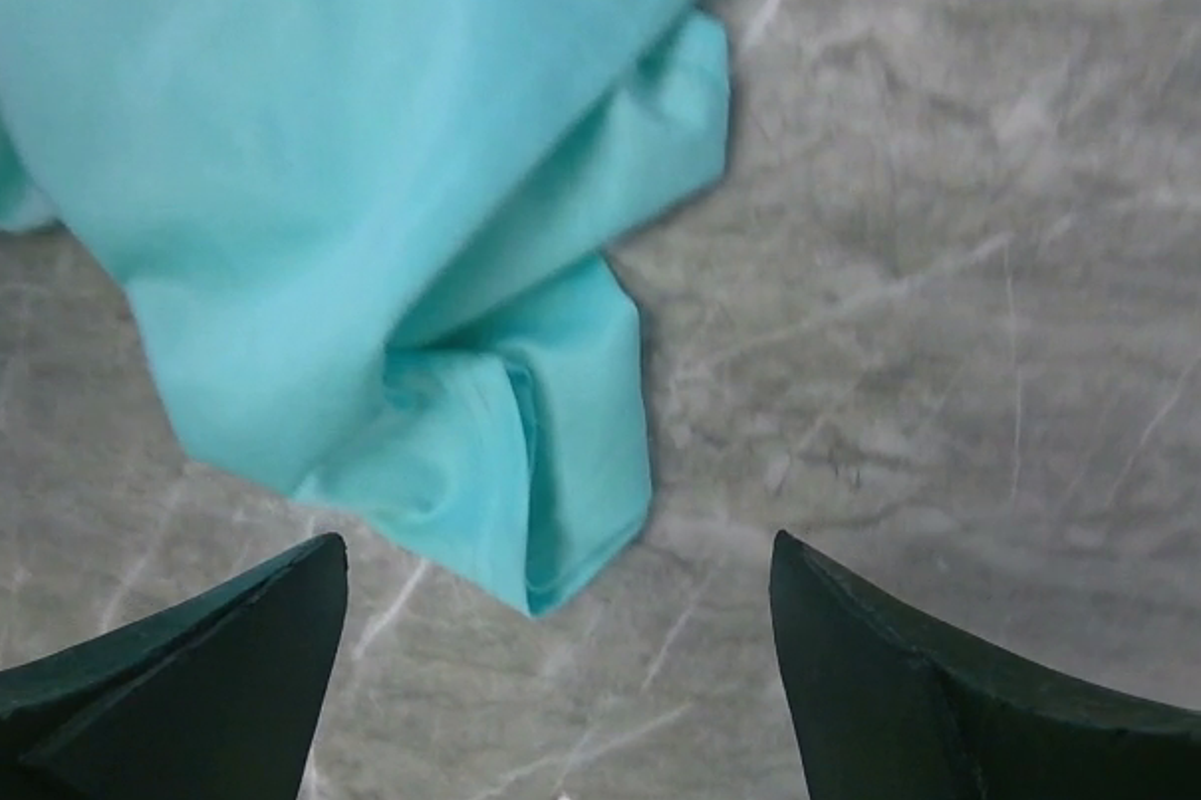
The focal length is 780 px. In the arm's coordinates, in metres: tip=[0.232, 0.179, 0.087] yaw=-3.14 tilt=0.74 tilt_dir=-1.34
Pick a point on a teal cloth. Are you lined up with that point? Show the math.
Teal cloth: pixel (348, 195)
Spot straight below the gripper: (618, 484)
Offset right in the image ≈ -0.061 m
Offset up in the image ≈ 0.075 m
Image right, in the arm's axes = (cos(yaw), sin(yaw)) = (cos(-3.14), sin(-3.14)) = (-1.000, -0.002)
Image up, in the arm's axes = (-sin(yaw), cos(yaw)) = (0.002, -1.000)
Move = offset right × image right + offset up × image up = -0.061 × (-1.000, -0.002) + 0.075 × (0.002, -1.000) = (0.061, -0.075) m
New position = tip + move = (0.232, 0.179) + (0.061, -0.075) = (0.293, 0.104) m
Distance to move = √(0.061² + (-0.075)²) = 0.097 m
Lined up (within 0.02 m)? 0.097 ≥ 0.02, so no
